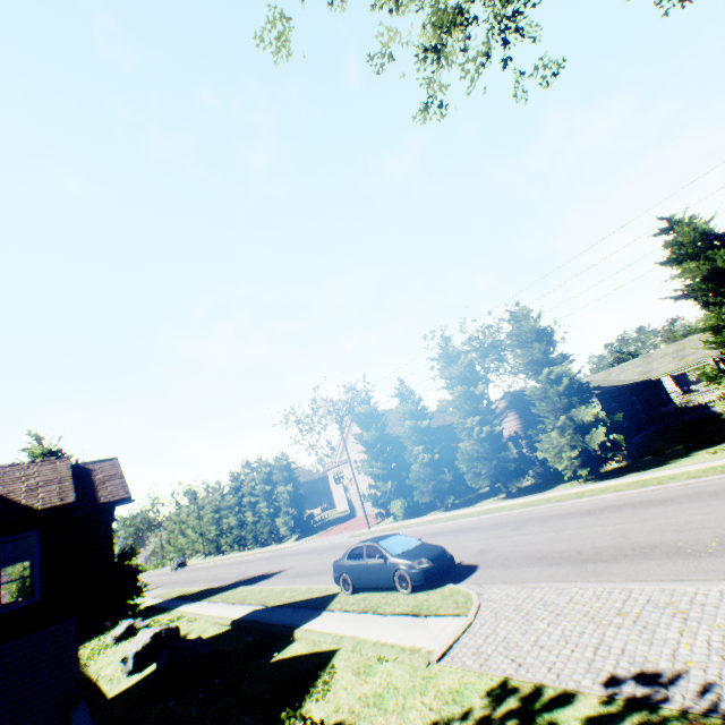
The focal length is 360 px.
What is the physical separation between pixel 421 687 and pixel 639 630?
3747 millimetres

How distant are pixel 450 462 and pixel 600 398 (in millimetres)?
11250

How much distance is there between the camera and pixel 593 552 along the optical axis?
32.4ft

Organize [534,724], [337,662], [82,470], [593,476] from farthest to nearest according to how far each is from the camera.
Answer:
[593,476] > [82,470] > [337,662] > [534,724]

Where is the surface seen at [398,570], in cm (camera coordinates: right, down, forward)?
(113, 659, 1149)

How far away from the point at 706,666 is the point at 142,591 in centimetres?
3297

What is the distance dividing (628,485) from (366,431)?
21.1 meters

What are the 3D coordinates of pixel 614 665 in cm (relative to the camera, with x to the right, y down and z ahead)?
(371, 446, 533)

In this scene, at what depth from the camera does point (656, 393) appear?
32.9 m

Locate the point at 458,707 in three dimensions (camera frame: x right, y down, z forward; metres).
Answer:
(1.47, 5.31, 5.58)

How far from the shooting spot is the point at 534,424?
26.0 metres

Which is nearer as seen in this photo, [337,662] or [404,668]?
[404,668]

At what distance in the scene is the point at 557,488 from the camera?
21219 millimetres

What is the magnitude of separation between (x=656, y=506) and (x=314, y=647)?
11.6 meters

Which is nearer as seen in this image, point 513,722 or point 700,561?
point 513,722

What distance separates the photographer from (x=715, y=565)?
7.16m

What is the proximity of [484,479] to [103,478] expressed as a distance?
2061 centimetres

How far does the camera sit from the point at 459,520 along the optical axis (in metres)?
21.0

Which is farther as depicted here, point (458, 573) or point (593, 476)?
point (593, 476)

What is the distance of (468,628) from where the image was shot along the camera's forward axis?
787cm

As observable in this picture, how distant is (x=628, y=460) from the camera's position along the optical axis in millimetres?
21953

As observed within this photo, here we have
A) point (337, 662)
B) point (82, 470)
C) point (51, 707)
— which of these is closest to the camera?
point (337, 662)

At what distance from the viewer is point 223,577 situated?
31.6 m
